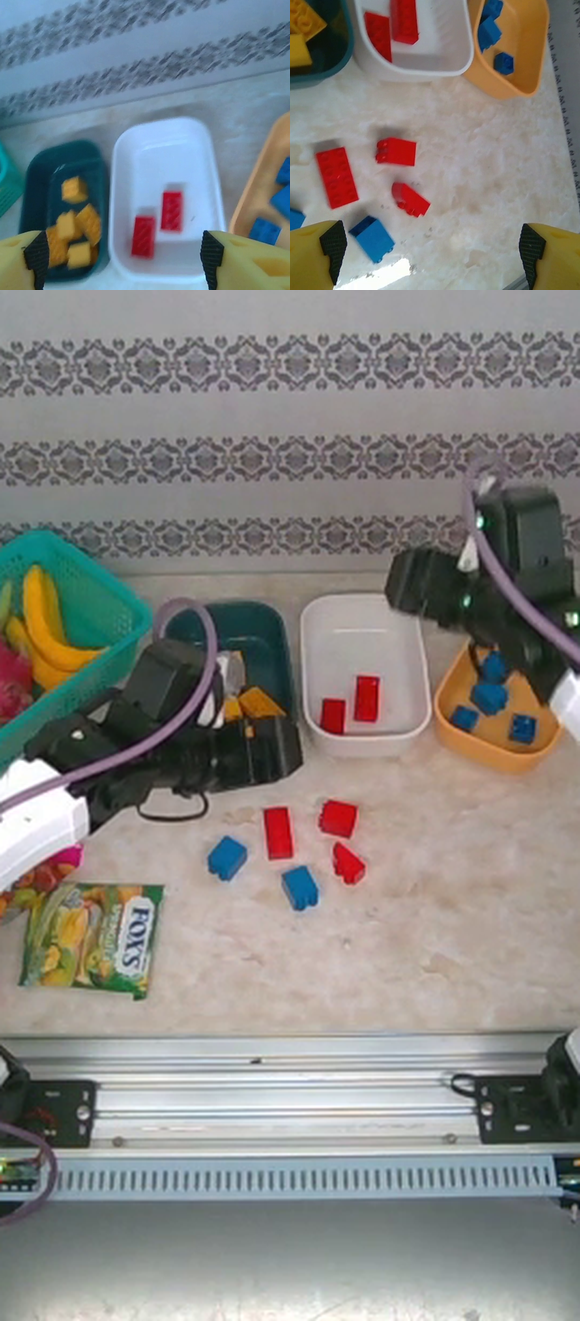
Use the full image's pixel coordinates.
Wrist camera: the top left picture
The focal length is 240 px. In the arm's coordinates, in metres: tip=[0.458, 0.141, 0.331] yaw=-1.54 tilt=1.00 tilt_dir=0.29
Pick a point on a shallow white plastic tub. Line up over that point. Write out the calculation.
Shallow white plastic tub: at (159, 155)
Spot straight below the gripper: (204, 272)
Offset right in the image ≈ -0.052 m
Offset up in the image ≈ 0.201 m
Image right, in the arm's axes = (cos(yaw), sin(yaw)) = (cos(-1.54), sin(-1.54)) = (0.031, -1.000)
Image up, in the arm's axes = (-sin(yaw), cos(yaw)) = (1.000, 0.031)
Move = offset right · image right + offset up · image up = -0.052 · (0.031, -1.000) + 0.201 · (1.000, 0.031) = (0.199, 0.058) m
New position = tip + move = (0.458, 0.141) + (0.199, 0.058) = (0.657, 0.199) m
Length of the move = √(0.199² + 0.058²) = 0.207 m
Already lined up (within 0.02 m)? 0.207 ≥ 0.02, so no
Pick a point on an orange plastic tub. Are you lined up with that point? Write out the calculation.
Orange plastic tub: at (253, 185)
Spot straight below the gripper: (204, 272)
Offset right in the image ≈ 0.087 m
Offset up in the image ≈ 0.108 m
Image right, in the arm's axes = (cos(yaw), sin(yaw)) = (cos(-1.54), sin(-1.54)) = (0.031, -1.000)
Image up, in the arm's axes = (-sin(yaw), cos(yaw)) = (1.000, 0.031)
Move = offset right · image right + offset up · image up = 0.087 · (0.031, -1.000) + 0.108 · (1.000, 0.031) = (0.111, -0.084) m
New position = tip + move = (0.458, 0.141) + (0.111, -0.084) = (0.569, 0.057) m
Length of the move = √(0.111² + (-0.084)²) = 0.139 m
Lined up (within 0.02 m)? 0.139 ≥ 0.02, so no
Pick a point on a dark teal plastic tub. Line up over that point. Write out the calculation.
Dark teal plastic tub: at (34, 185)
Spot straight below the gripper: (204, 272)
Offset right in the image ≈ -0.296 m
Offset up in the image ≈ 0.158 m
Image right, in the arm's axes = (cos(yaw), sin(yaw)) = (cos(-1.54), sin(-1.54)) = (0.031, -1.000)
Image up, in the arm's axes = (-sin(yaw), cos(yaw)) = (1.000, 0.031)
Move = offset right · image right + offset up · image up = -0.296 · (0.031, -1.000) + 0.158 · (1.000, 0.031) = (0.149, 0.301) m
New position = tip + move = (0.458, 0.141) + (0.149, 0.301) = (0.607, 0.442) m
Length of the move = √(0.149² + 0.301²) = 0.336 m
Already lined up (within 0.02 m)? 0.336 ≥ 0.02, so no
